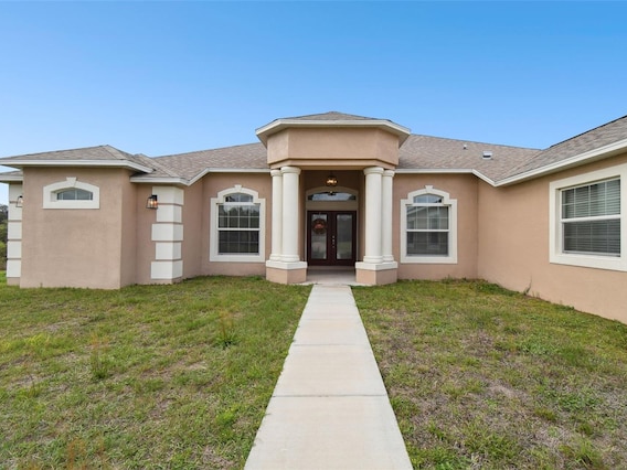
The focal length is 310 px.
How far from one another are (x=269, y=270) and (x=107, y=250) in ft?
14.1

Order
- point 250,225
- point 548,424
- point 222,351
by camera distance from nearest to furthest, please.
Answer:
point 548,424, point 222,351, point 250,225

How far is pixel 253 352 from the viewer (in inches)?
156

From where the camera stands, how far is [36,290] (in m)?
8.20

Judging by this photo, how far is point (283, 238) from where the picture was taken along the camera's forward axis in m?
9.16

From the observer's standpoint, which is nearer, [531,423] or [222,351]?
[531,423]

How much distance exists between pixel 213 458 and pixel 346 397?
125cm

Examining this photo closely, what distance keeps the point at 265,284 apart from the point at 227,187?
3727 millimetres

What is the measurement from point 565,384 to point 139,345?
520 centimetres

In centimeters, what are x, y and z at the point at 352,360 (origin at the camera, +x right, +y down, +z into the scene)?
(50, 155, 377)

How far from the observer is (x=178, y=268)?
30.4ft

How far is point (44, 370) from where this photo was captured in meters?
3.68

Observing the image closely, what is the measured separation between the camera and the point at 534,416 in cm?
254

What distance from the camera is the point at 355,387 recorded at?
121 inches

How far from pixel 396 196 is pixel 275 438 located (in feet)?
28.3

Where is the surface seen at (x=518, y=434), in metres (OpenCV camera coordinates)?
(1.61, 1.56, 2.31)

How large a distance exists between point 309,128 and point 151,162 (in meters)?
5.16

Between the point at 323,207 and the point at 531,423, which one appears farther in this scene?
the point at 323,207

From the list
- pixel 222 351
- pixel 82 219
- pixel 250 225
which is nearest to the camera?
pixel 222 351

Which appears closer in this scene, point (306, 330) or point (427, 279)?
point (306, 330)

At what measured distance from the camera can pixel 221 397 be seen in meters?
2.92

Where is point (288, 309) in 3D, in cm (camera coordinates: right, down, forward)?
(-48, 148, 613)

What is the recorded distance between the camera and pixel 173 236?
900 centimetres
